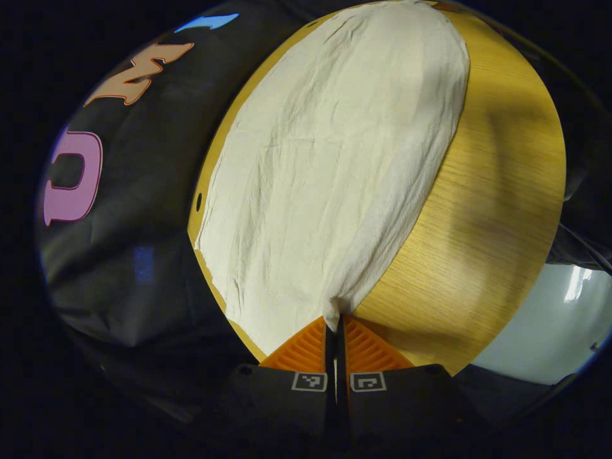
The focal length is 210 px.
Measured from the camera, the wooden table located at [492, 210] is 71 mm away.
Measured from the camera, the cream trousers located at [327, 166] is 154 mm away.
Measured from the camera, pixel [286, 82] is 222 mm away.
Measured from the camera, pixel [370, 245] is 120 mm away.
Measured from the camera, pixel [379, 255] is 118 mm away.
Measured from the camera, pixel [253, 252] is 227 mm away.
